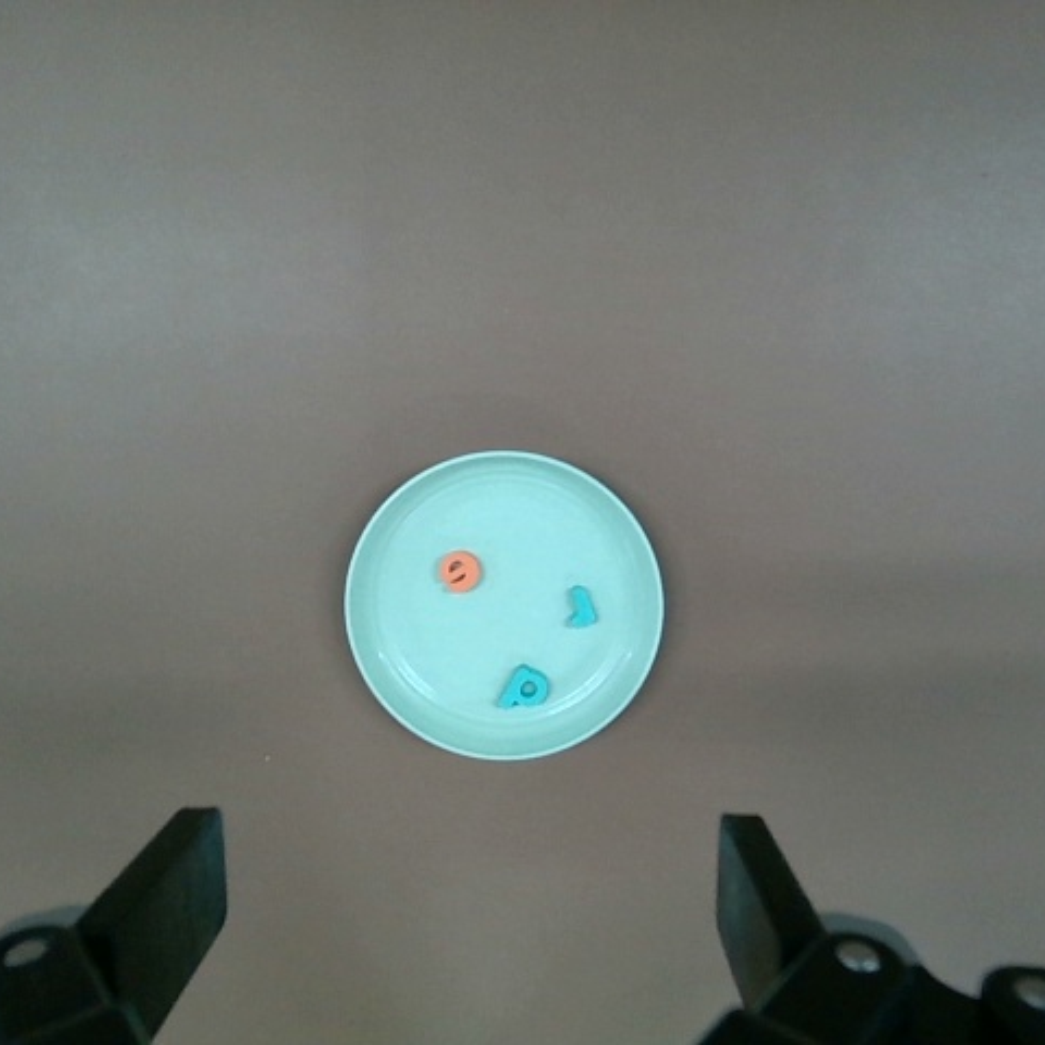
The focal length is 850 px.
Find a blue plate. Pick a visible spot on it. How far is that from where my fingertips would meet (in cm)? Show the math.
Where the fingertips would meet: at (479, 832), depth ~ 16.4 cm
Blue plate: at (512, 665), depth ~ 55.0 cm
Ahead = object depth - fingertip depth = 55.0 - 16.4 = 38.6 cm
Right of the fingertips ~ -0.3 cm
Down from the fingertips ~ 3.1 cm
Total distance = sqrt(ahead**2 + right**2 + down**2) = sqrt(38.6**2 + (-0.3)**2 + 3.1**2) = 38.7 cm
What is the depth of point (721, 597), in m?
0.55
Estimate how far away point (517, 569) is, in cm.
54.0
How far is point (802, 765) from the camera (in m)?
0.57
